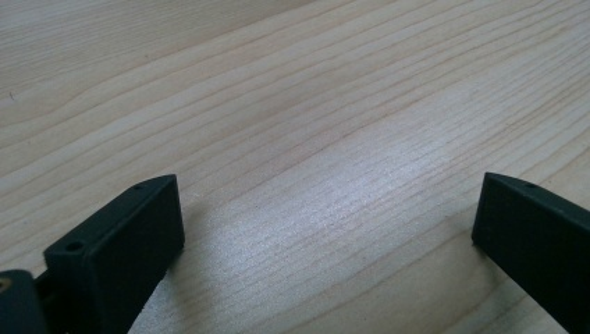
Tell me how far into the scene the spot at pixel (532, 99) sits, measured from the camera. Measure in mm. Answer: 155 millimetres
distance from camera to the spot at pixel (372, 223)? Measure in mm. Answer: 128 millimetres
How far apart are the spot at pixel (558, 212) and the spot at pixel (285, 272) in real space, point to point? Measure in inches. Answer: 3.5 inches
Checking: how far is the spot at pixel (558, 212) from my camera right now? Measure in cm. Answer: 7.2 centimetres
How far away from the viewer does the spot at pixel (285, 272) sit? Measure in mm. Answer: 120 millimetres
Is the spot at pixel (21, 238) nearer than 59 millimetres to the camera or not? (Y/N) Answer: N
